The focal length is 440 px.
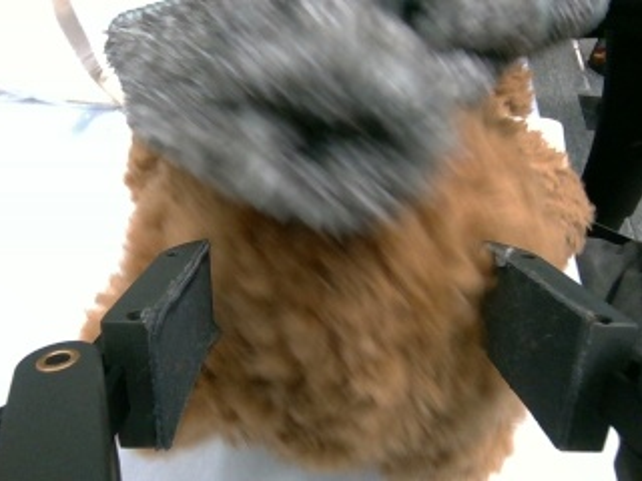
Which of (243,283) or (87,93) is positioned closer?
(243,283)

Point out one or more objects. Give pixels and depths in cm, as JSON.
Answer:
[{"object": "brown fur", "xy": [342, 331], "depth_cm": 9.4}]

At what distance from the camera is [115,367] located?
0.066 meters

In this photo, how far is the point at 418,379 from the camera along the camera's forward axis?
96 mm

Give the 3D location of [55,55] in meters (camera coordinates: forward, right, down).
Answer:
(0.329, -0.207, -0.144)

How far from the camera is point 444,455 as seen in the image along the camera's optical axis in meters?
0.105

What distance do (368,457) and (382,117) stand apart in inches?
3.07

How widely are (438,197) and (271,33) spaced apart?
51mm

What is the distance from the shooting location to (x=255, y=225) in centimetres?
9.9

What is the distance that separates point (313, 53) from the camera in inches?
3.61

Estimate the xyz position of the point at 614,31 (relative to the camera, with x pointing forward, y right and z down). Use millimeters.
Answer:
(351, 232, -166)

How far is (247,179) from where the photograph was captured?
100mm

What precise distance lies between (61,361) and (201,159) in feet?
0.177

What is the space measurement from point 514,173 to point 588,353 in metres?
0.057

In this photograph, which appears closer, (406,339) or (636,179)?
(406,339)

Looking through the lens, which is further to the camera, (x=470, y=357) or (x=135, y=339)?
(x=470, y=357)

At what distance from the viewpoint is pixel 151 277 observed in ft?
0.260

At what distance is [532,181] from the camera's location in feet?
0.389
